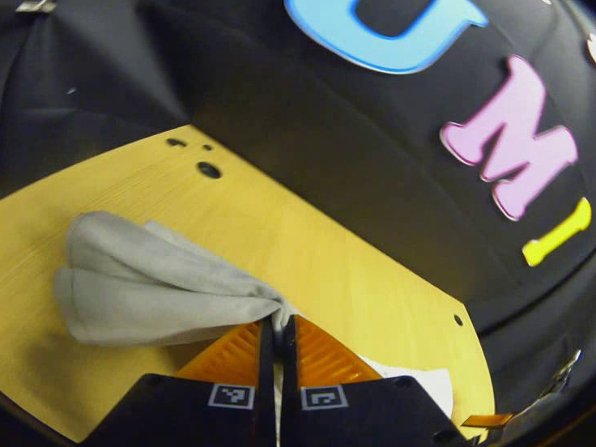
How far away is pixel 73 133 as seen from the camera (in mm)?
359

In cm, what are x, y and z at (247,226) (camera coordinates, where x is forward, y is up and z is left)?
(42.8, -0.6, 8.5)

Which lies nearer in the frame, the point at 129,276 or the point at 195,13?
the point at 129,276

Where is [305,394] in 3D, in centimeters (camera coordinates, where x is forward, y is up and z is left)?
(6.4, -6.1, -0.4)

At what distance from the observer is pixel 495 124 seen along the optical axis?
13.25 inches

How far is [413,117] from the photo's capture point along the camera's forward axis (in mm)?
394

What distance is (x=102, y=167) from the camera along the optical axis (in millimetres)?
305

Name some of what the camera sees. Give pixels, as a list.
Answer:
- yellow wooden table (329, 254)

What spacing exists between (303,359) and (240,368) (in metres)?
0.03

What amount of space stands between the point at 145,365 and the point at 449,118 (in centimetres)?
56.2

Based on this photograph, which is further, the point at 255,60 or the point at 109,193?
the point at 255,60

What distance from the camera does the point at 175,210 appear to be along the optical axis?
35.1cm

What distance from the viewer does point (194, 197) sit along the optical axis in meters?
0.40

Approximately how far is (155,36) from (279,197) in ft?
1.71

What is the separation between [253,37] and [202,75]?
15.5 centimetres

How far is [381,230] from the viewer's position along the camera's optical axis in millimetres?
612

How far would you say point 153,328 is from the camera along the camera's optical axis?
0.12 meters

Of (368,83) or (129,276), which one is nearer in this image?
(129,276)
